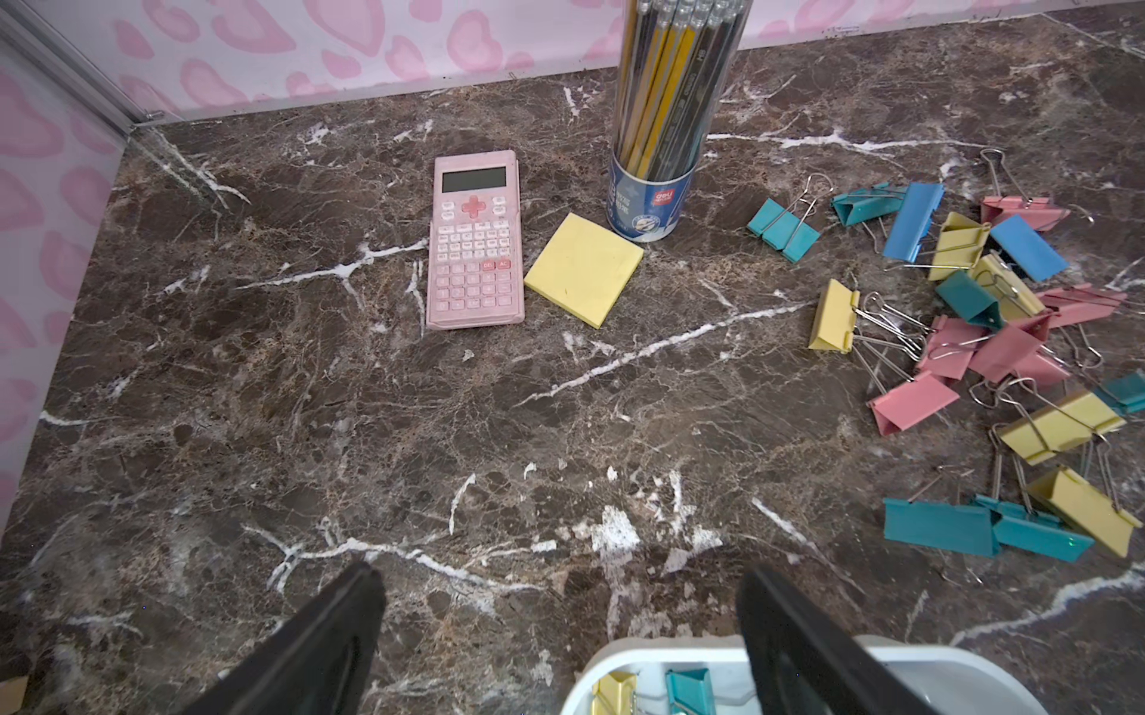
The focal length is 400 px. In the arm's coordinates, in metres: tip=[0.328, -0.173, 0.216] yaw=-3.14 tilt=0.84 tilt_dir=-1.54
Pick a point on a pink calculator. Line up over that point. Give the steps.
Pink calculator: pixel (474, 243)
Where the gripper would land: (569, 544)
Gap right in the picture ≈ -0.080 m
Gap up in the picture ≈ 0.225 m
Picture right, in the arm's axes = (cos(yaw), sin(yaw)) = (cos(-3.14), sin(-3.14)) = (-1.000, -0.002)
Picture up, in the arm's axes = (-sin(yaw), cos(yaw)) = (0.002, -1.000)
Move = gap right · picture right + gap up · picture up = -0.080 · (-1.000, -0.002) + 0.225 · (0.002, -1.000) = (0.080, -0.225) m
New position = tip + move = (0.328, -0.173) + (0.080, -0.225) = (0.408, -0.398) m
Distance to move = √(0.080² + (-0.225)²) = 0.239 m
Lined up already (within 0.02 m)? 0.239 ≥ 0.02, so no
